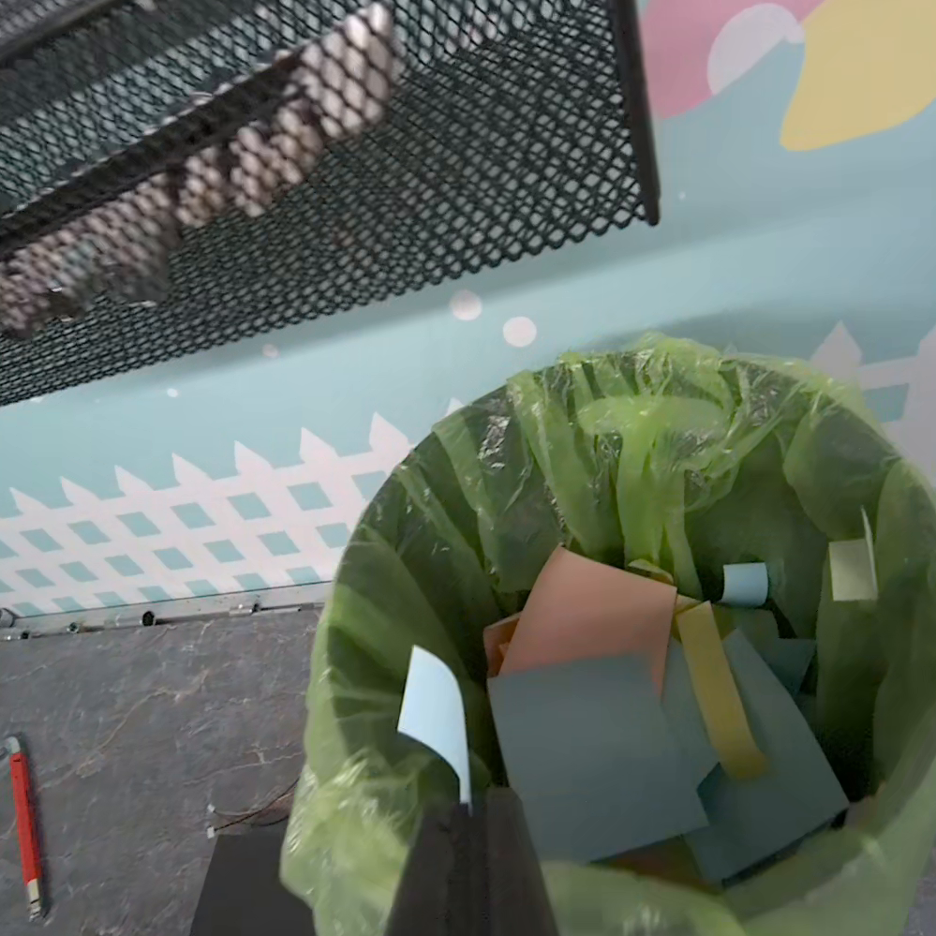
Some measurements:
How wide does the blue sticky note at column 603, row 780 measure (inches)? Reply in plain English. Around 2.8 inches, I'd say.
the depth at the blue sticky note at column 603, row 780 (inches)? Reply in plain English. It's roughly 10.2 inches from the lens.
At what distance from the camera does the pink sticky note at column 597, row 609 appear (inches)? Reply in plain English. Approximately 11.4 inches.
Length of the straight line joining the blue sticky note at column 603, row 780 and the pink sticky note at column 597, row 609 (inches)? Reply in plain English. About 2.7 inches, straight-line.
